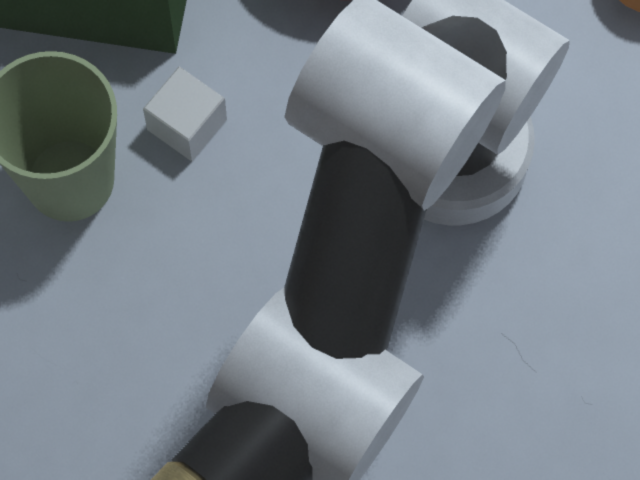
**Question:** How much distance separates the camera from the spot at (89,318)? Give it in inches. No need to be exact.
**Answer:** 41

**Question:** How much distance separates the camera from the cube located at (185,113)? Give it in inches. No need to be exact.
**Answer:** 42

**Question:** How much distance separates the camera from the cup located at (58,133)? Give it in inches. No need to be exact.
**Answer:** 42

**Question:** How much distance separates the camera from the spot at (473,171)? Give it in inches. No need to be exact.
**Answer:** 41

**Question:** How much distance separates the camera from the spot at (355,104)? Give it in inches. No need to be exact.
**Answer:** 32

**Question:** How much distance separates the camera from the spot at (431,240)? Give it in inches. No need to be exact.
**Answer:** 42

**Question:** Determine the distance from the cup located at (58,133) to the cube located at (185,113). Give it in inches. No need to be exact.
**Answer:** 3

